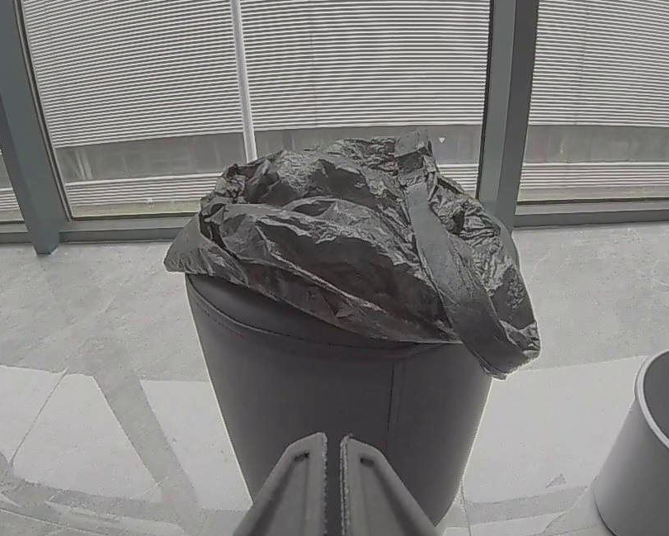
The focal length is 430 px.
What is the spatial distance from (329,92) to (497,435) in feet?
0.92

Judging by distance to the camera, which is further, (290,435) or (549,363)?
(549,363)

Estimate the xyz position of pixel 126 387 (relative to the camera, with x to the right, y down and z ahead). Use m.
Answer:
(-0.120, 0.072, 0.233)

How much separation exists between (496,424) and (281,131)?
0.28 meters

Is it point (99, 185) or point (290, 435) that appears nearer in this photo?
point (290, 435)

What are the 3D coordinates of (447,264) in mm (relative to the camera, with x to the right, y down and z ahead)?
(22, 0, 84)

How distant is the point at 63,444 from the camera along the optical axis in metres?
0.20

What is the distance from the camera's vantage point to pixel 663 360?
0.473ft

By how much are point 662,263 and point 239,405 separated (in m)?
0.36

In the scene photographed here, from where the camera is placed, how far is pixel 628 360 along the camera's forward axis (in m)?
0.23

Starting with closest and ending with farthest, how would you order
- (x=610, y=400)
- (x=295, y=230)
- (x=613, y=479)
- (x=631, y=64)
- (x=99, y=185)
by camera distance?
(x=295, y=230) → (x=613, y=479) → (x=610, y=400) → (x=631, y=64) → (x=99, y=185)

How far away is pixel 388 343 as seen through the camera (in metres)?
0.08

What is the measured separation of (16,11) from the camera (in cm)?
27.0

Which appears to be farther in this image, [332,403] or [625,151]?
[625,151]

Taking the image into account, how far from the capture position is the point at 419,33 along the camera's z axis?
323 mm

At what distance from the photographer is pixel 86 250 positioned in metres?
0.35

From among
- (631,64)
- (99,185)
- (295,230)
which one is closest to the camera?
(295,230)

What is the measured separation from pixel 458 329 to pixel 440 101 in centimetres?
30.9

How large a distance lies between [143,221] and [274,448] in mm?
314

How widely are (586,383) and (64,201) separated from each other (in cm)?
45.1

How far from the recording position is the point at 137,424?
212 mm

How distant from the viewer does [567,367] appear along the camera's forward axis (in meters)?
0.23

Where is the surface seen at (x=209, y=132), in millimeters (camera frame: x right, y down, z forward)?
(-109, -117, 354)
